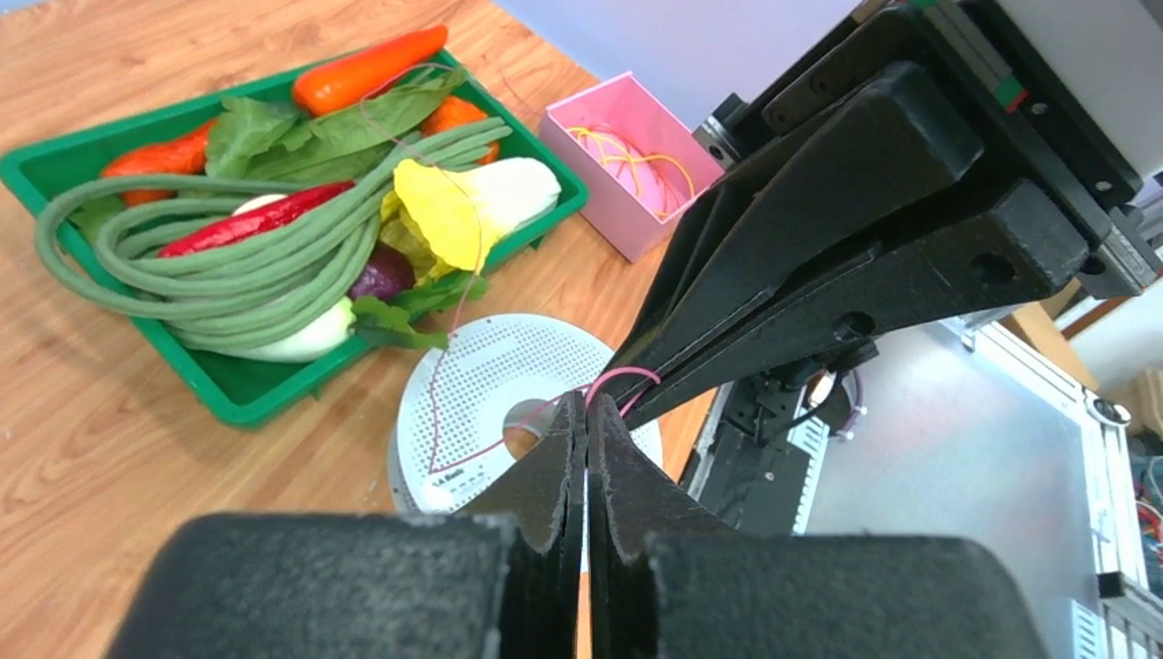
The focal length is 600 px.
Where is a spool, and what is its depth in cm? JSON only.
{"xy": [523, 357], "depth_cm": 45.7}
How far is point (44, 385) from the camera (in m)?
0.384
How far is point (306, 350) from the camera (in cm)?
40.5
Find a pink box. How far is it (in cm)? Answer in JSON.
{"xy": [616, 109], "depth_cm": 71.7}
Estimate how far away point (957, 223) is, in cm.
11.0
